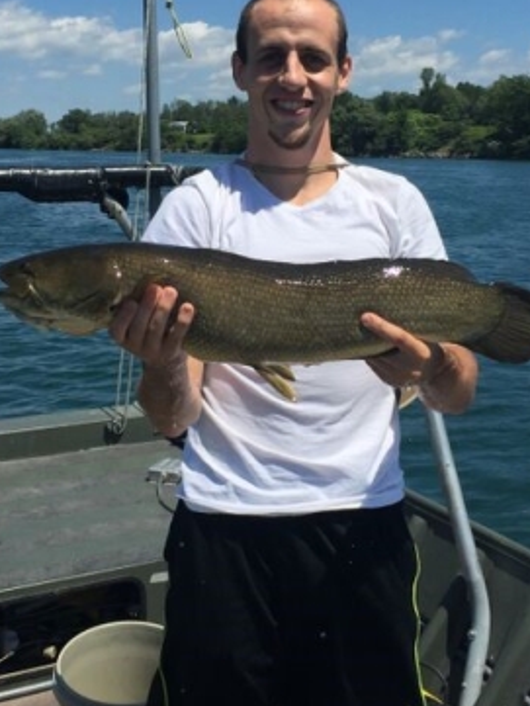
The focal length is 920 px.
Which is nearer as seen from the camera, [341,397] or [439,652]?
[341,397]

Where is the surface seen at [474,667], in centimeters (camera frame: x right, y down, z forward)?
(90, 134, 408)

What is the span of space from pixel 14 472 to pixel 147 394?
125 inches

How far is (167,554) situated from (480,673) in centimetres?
201

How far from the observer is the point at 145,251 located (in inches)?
105

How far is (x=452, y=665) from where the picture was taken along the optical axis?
432 centimetres

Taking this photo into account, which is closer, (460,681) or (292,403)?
(292,403)

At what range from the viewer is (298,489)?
249cm

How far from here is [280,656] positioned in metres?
2.62

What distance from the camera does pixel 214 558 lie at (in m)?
2.51

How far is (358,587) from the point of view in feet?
8.44

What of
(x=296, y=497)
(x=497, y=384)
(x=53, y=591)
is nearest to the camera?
(x=296, y=497)

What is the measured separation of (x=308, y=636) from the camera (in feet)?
8.51

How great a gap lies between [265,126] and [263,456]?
94 centimetres

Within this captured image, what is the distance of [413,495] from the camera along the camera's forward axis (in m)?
5.02

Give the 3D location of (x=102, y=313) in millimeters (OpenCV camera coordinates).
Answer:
(-487, -118, 2741)

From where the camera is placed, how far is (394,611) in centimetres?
261

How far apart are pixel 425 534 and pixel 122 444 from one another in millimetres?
2056

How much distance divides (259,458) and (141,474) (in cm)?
305

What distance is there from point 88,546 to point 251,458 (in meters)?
2.30

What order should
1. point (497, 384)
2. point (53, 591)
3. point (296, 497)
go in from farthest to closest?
point (497, 384)
point (53, 591)
point (296, 497)

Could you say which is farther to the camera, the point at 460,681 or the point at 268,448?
the point at 460,681

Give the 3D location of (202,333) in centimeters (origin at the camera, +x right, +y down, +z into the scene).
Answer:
(-18, -6, 268)
